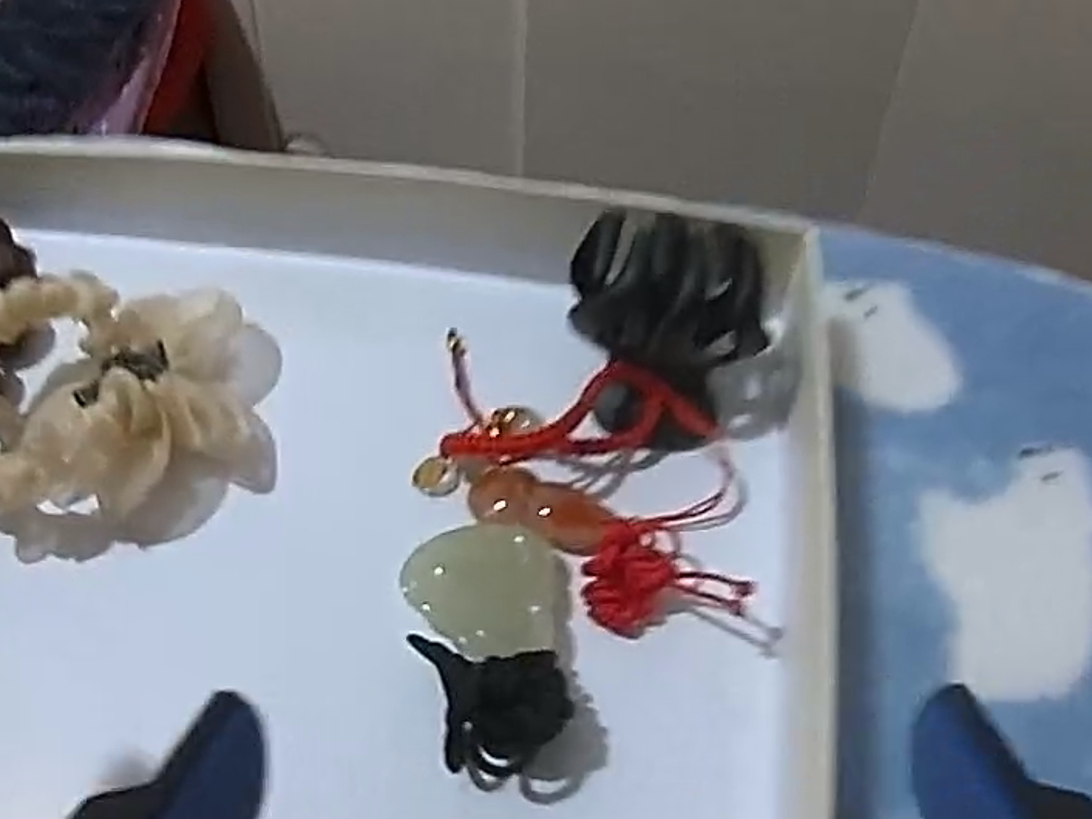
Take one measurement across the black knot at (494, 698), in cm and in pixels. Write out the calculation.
Physical span ≈ 2.4 cm
Opposite edges: (446, 713), (564, 677)
Span in the image = √((564 − 446)² + (713 − 677)²) = 123 px
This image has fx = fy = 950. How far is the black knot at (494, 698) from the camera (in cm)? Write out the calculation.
Depth = focal length × physical span ÷ span in the image = 950 × 2.4 ÷ 123 = 18.5 cm
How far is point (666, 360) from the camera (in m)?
0.22
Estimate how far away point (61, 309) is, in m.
0.22
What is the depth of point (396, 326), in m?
0.25
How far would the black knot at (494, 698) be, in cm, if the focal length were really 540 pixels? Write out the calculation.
Depth = focal length × physical span ÷ span in the image = 540 × 2.4 ÷ 123 = 10.5 cm
